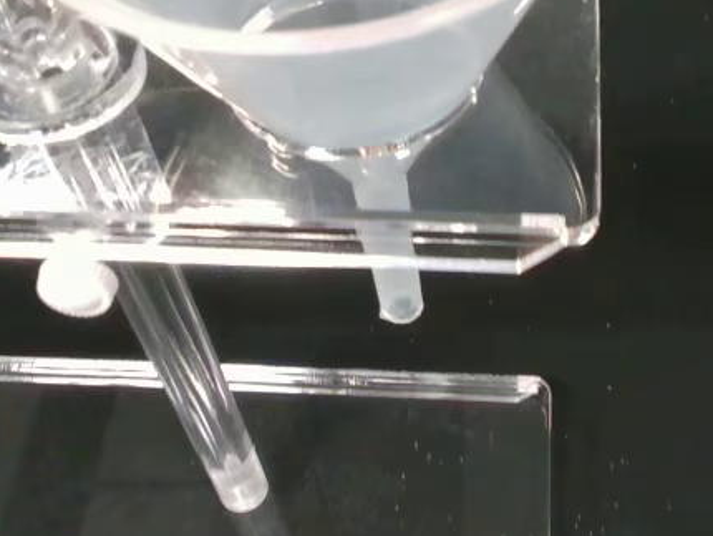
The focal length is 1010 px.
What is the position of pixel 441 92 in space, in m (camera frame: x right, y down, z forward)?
(0.013, -0.027, 0.155)

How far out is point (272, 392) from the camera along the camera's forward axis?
35.9 centimetres

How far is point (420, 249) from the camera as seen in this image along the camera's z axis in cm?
16.3

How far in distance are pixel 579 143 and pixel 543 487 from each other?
0.187 metres

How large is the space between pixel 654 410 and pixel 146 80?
0.224 meters

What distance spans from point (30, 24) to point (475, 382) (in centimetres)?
21.1

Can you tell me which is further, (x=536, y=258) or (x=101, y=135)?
(x=101, y=135)

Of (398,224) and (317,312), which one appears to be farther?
(317,312)

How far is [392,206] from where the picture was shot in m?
0.163

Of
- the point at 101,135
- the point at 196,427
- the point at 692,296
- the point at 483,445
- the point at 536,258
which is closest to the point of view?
the point at 536,258

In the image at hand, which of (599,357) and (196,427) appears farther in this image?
(599,357)

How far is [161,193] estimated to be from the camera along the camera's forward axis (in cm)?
17.3

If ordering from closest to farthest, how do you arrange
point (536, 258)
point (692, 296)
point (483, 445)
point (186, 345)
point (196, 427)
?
1. point (536, 258)
2. point (186, 345)
3. point (196, 427)
4. point (483, 445)
5. point (692, 296)

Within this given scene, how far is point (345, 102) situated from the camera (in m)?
0.147

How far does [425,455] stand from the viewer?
33.7 cm

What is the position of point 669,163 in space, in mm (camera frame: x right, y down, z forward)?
(128, -43, 411)

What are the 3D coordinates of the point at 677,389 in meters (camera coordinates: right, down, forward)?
(0.111, 0.042, 0.346)

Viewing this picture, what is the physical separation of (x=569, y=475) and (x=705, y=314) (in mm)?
84

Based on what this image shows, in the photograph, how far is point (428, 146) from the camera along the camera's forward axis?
6.67 inches

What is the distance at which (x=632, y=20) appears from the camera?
1.537 ft

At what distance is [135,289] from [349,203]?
8.8 cm

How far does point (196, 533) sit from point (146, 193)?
18.5cm

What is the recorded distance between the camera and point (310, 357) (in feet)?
1.212
